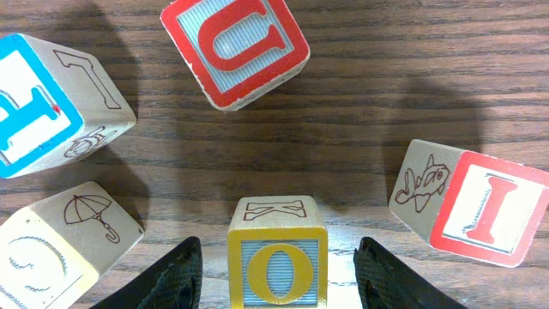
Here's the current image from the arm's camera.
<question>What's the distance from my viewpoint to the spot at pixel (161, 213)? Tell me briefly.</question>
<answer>The camera is 11.1 cm from the spot at pixel (161, 213).</answer>
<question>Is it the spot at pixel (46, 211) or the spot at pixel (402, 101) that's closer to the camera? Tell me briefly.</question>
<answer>It's the spot at pixel (46, 211).</answer>
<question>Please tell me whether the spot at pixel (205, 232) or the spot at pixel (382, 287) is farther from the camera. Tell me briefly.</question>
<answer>The spot at pixel (205, 232) is the more distant one.</answer>
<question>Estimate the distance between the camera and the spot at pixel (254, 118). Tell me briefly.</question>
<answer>Its depth is about 10.5 cm.</answer>
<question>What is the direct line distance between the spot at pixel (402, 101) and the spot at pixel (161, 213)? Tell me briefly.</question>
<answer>10.3 cm</answer>
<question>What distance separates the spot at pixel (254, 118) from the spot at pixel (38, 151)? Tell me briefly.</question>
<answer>Estimated: 6.6 cm.</answer>
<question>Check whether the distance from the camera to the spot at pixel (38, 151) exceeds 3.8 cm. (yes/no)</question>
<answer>Yes</answer>
